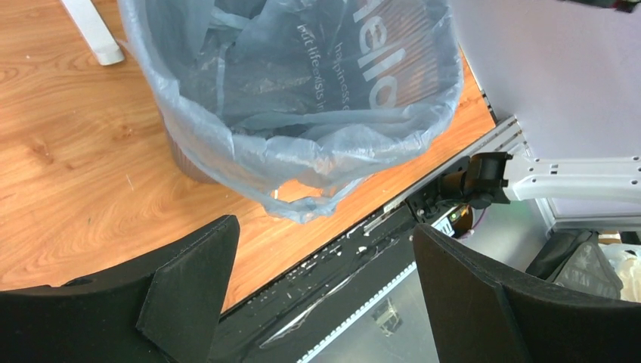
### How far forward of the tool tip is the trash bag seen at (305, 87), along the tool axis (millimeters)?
Approx. 286 millimeters.

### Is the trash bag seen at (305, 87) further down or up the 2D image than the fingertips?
Up.

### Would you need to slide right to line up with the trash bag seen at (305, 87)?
No

